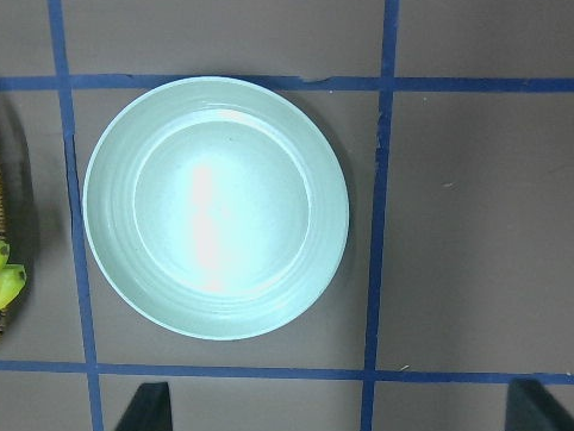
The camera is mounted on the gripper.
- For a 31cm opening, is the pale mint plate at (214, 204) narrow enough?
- Yep.
